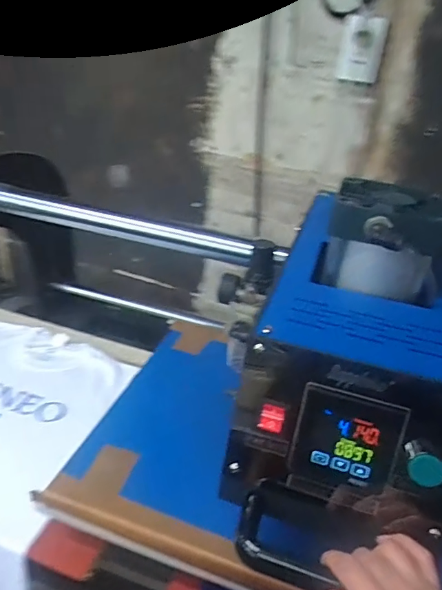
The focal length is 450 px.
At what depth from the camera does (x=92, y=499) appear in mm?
517

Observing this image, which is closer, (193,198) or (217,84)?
(217,84)

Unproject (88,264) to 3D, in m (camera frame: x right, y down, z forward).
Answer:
(-0.438, -0.101, 1.480)

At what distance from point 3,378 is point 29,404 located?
0.299 feet

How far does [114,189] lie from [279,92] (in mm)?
574

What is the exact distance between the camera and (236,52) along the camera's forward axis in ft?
3.50

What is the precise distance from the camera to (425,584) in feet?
1.04

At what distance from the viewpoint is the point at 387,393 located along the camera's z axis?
0.34m

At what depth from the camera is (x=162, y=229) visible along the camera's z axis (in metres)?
0.75

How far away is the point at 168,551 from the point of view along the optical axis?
0.50 m

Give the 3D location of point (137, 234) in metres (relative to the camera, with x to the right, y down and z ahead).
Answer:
(-0.142, -0.102, 0.761)

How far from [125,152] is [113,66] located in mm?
226

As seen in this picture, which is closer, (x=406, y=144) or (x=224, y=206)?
(x=406, y=144)

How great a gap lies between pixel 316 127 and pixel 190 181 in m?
0.39

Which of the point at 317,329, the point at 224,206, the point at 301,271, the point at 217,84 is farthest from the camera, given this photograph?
the point at 224,206

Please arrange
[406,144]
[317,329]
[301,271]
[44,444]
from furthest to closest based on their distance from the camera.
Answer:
1. [406,144]
2. [44,444]
3. [301,271]
4. [317,329]

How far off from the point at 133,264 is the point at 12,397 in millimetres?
752

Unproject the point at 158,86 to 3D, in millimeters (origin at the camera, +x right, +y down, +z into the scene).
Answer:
(-162, -542, 1166)

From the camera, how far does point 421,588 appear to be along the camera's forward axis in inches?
12.30

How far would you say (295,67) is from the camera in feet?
3.37

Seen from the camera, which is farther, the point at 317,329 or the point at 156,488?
the point at 156,488

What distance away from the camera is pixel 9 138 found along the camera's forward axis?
56.23 inches

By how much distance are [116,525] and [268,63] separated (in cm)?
98.6
